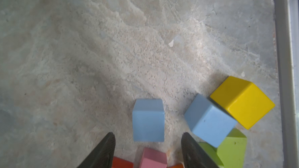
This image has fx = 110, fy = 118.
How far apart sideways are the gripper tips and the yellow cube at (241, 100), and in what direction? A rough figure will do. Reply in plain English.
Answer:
The horizontal offset in the image from the tool tip to the yellow cube at (241, 100) is 0.08 metres to the right.
